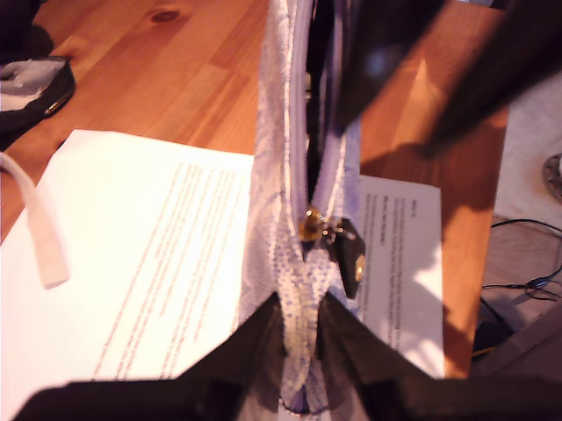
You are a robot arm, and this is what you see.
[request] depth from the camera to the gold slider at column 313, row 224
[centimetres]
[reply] 13
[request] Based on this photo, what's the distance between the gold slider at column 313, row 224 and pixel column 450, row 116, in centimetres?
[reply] 5
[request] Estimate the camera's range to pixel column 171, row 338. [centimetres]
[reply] 24
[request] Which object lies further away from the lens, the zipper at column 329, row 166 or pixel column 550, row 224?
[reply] pixel column 550, row 224
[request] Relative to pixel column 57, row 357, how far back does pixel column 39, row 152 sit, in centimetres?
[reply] 8
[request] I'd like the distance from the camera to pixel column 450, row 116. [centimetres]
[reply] 11
